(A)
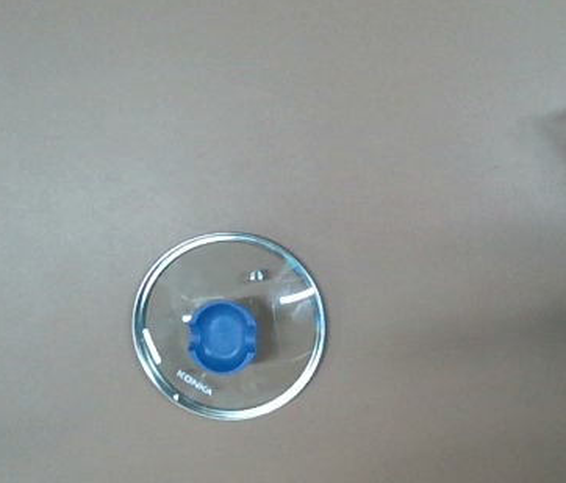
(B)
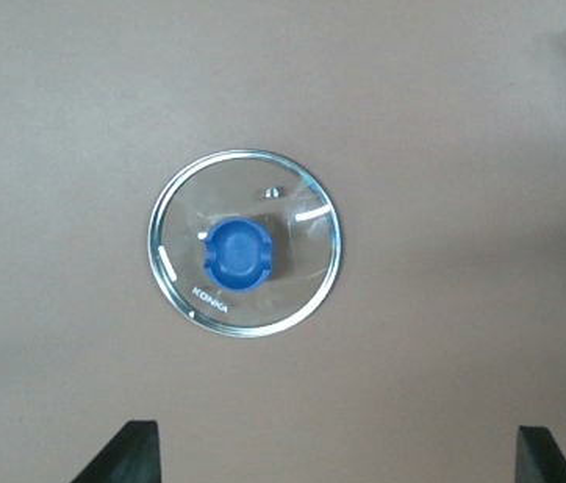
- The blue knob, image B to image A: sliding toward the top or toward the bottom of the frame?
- Toward the bottom
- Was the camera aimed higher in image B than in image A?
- No
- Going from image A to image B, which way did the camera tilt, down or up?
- Down
